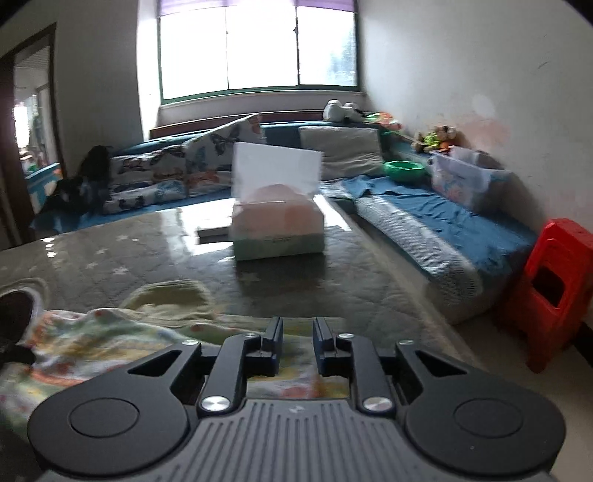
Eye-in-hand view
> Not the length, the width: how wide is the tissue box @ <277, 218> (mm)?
97 mm
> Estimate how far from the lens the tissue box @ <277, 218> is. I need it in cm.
32.0 cm
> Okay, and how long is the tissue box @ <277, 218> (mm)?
140 mm
